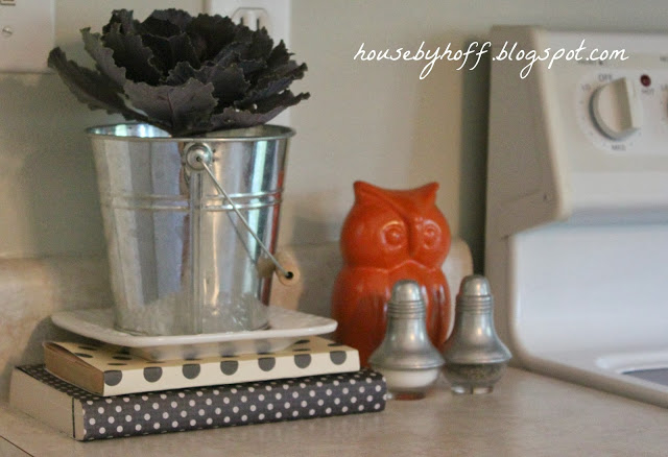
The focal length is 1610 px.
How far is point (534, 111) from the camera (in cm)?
124.8
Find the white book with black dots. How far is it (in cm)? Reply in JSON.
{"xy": [191, 374], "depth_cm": 105.1}
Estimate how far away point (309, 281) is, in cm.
124.5
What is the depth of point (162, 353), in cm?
106.9
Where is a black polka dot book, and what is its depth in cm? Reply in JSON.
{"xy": [191, 403], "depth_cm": 103.9}
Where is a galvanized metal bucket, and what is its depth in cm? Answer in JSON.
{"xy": [191, 225], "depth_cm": 107.3}
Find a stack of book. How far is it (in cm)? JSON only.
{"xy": [191, 389], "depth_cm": 105.2}
